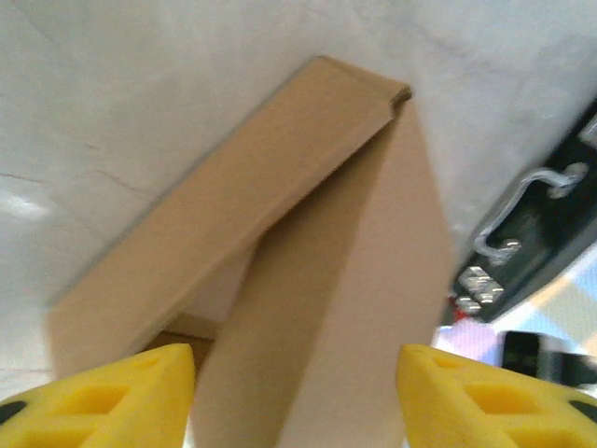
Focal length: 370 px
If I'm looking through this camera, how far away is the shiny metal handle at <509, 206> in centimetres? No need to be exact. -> 36 cm
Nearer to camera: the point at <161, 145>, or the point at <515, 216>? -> the point at <161, 145>
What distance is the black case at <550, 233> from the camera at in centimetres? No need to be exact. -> 35 cm
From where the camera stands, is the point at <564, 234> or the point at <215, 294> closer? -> the point at <215, 294>
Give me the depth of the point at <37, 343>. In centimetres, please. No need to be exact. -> 15 cm
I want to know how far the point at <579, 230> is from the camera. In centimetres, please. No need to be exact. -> 34 cm
